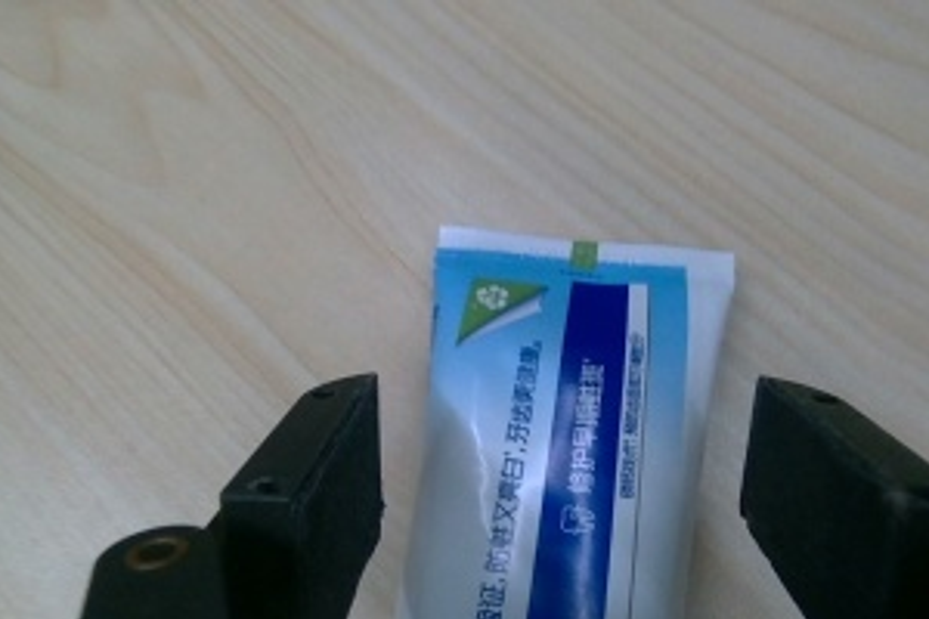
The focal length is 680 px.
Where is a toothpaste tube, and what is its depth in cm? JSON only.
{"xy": [577, 323], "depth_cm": 12.0}
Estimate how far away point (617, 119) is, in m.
0.154
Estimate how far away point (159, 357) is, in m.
0.139
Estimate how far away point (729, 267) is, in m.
0.134
